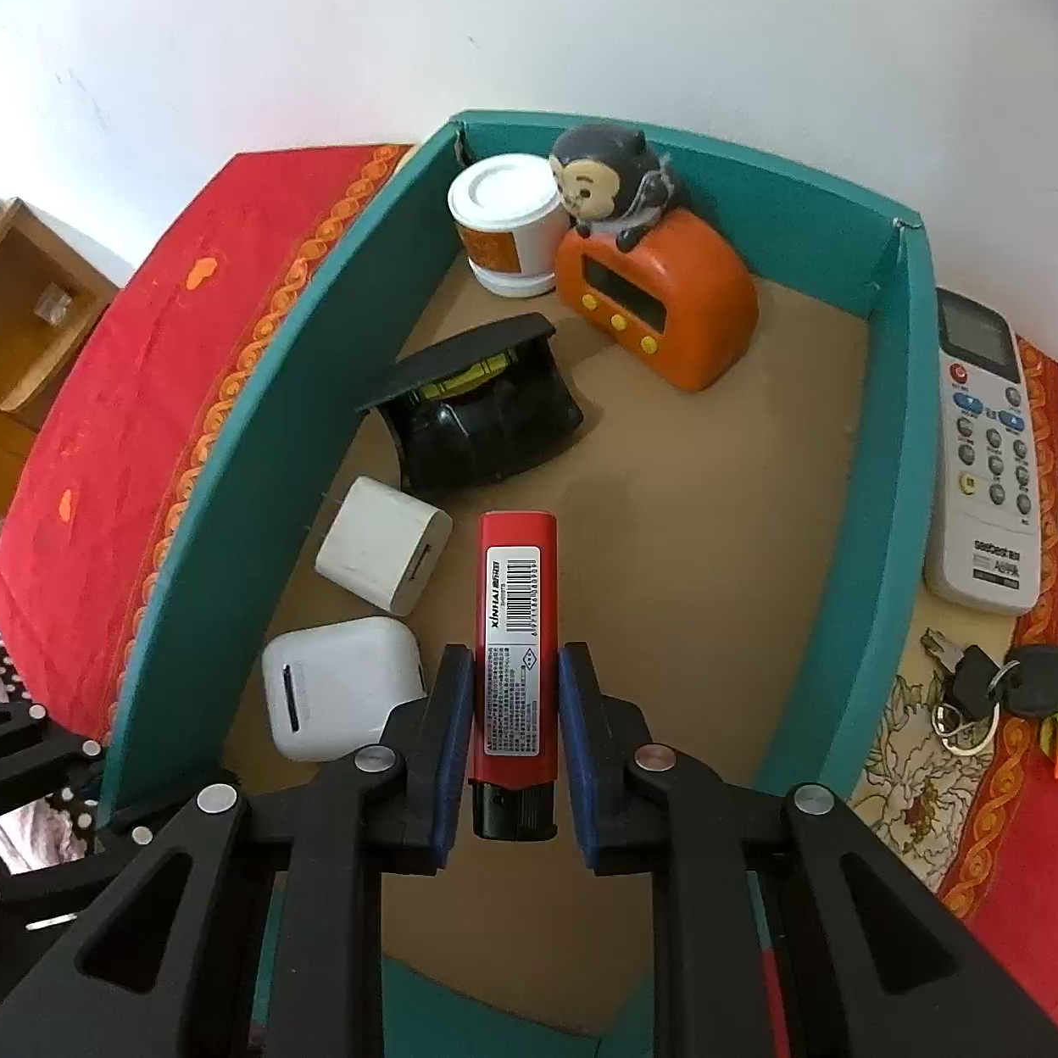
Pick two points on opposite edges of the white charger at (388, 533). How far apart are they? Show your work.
Actual size ~ 3.5 cm
Edges: (357, 597), (408, 495)
Size in the image = sqrt((408 - 357)**2 + (597 - 495)**2) = 114 px
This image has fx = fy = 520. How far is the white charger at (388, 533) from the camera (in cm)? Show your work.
Distance = focal length * actual size / size in the image = 520 * 3.5 / 114 = 16.0 cm
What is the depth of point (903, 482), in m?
0.10
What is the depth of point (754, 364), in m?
0.17
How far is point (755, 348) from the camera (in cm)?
17.2
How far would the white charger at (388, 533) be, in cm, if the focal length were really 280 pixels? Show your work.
Distance = focal length * actual size / size in the image = 280 * 3.5 / 114 = 8.6 cm
